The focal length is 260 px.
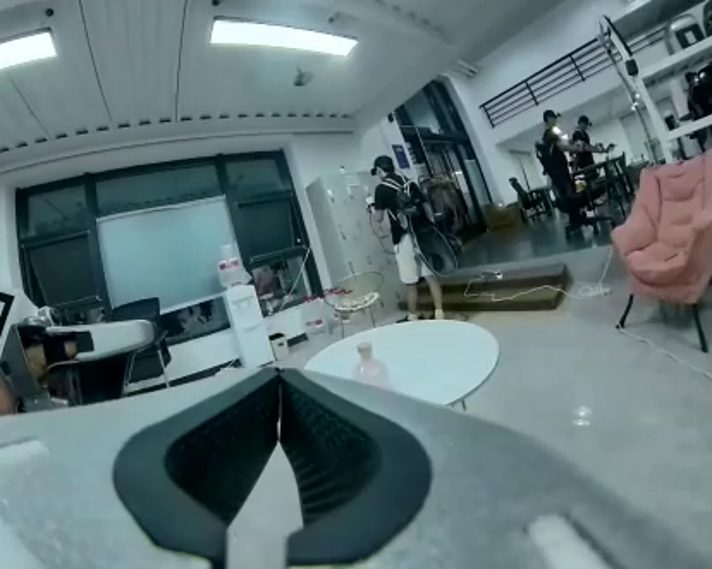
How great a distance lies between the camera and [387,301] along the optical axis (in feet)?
10.409

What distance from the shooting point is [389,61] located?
2.314m

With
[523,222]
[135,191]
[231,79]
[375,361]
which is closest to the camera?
[375,361]

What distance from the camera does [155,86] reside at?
54.86 inches

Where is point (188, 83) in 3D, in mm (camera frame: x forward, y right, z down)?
(1556, -1413, -1793)

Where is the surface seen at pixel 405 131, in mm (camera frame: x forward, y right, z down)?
(4569, 1064, -2877)

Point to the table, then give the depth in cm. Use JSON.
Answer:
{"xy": [427, 356], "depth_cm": 65.0}

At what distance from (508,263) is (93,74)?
4283 millimetres

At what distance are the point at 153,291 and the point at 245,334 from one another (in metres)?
1.158

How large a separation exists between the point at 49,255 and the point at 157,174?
61.28 inches

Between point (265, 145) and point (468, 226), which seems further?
point (468, 226)

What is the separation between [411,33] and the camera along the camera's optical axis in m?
1.766

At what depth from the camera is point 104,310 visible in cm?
187.0

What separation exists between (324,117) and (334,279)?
227.9cm

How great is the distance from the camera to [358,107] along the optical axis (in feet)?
10.496

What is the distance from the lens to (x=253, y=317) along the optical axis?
2344 mm

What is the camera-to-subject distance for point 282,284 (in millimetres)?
3168

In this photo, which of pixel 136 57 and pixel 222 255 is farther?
pixel 222 255
